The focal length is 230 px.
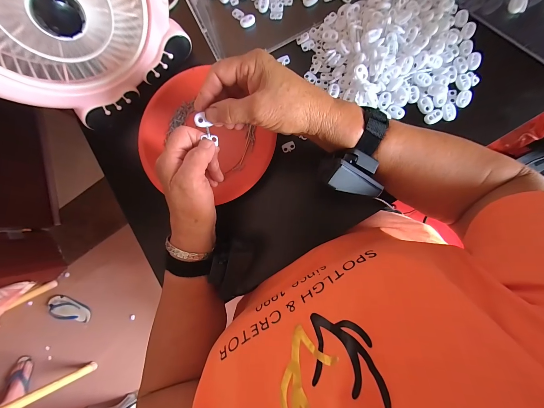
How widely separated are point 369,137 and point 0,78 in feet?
1.318

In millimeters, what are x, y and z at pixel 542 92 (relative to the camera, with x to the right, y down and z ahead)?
(345, -143, 298)

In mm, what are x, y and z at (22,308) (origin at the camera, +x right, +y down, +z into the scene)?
(-1362, 572, 1277)

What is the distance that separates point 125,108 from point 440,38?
451mm

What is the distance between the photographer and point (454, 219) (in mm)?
258

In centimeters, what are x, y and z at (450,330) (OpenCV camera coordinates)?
(10.7, 7.5, 14.0)

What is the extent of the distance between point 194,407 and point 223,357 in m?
0.040

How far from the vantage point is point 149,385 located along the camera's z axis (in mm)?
271

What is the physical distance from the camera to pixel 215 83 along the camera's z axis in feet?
0.738

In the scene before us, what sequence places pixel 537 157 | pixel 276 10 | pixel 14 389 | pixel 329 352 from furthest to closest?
pixel 14 389 > pixel 537 157 > pixel 276 10 > pixel 329 352

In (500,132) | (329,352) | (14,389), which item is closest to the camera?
(329,352)

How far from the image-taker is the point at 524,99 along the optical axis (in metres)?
0.300

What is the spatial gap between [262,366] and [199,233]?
0.133 meters

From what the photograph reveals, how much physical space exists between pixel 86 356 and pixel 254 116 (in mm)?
1645

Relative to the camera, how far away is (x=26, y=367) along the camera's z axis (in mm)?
1175

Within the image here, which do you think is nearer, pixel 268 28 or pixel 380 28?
pixel 380 28

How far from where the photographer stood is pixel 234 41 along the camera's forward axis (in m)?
0.363

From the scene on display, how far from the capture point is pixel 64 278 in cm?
122.1

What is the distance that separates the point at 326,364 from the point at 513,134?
65.1 cm

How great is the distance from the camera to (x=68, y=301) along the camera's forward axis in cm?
120.8

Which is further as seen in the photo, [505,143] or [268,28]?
[505,143]

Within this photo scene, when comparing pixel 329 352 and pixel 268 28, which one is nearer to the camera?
pixel 329 352

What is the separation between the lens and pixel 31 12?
0.221 metres
